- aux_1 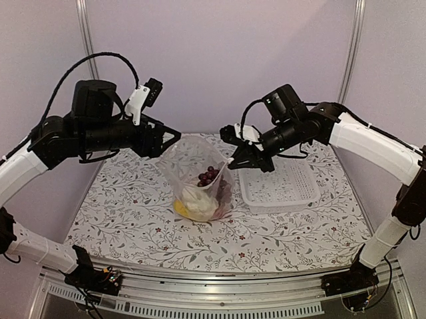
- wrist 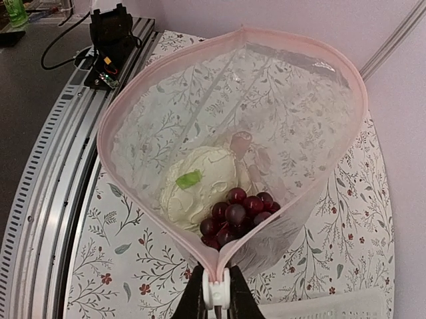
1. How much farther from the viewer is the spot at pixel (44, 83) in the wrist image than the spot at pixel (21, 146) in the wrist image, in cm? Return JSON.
{"value_cm": 7.3}
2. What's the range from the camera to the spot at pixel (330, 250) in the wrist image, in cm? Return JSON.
{"value_cm": 39.1}
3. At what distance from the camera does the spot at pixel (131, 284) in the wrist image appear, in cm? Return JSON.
{"value_cm": 29.8}
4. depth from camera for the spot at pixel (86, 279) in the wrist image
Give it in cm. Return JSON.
{"value_cm": 28.3}
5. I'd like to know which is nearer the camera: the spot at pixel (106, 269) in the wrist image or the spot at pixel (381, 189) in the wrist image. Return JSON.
{"value": "spot at pixel (106, 269) in the wrist image"}
